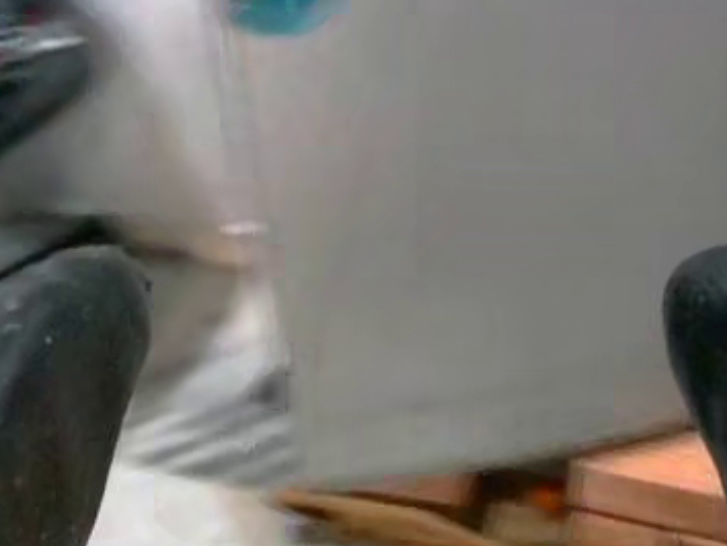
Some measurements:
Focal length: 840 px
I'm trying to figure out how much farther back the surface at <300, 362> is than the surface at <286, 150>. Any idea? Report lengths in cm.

about 13 centimetres

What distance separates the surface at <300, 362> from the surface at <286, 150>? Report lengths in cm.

about 22 centimetres

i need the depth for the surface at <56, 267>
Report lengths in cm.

about 9 centimetres

